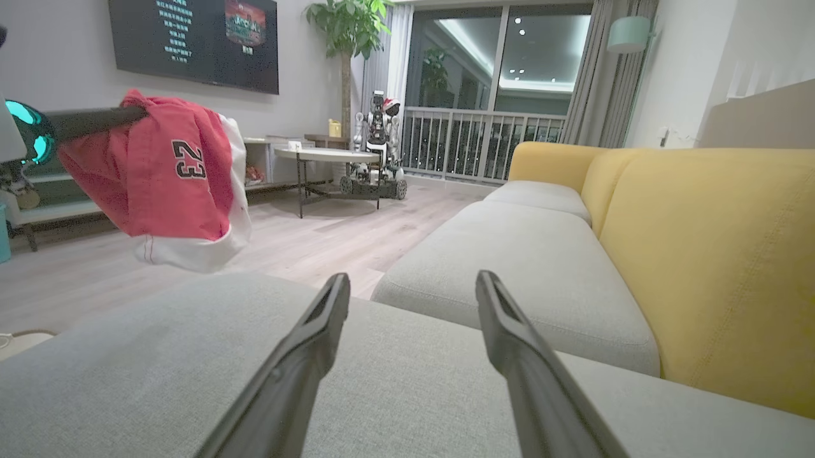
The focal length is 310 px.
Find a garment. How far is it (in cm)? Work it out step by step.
Location: (156, 169)
Edges: (117, 225), (238, 129)
Apparent span = sqrt((238 - 117)^2 + (225 - 129)^2) = 154 px
Real span: about 15.5 cm
Distance = focal length * real span / apparent span = 310 * 15.5 / 154 = 31.2 cm
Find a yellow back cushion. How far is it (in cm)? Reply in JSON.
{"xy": [708, 234], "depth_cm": 51.9}
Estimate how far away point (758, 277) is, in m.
0.416
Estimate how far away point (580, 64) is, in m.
3.169
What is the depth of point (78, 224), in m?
1.821
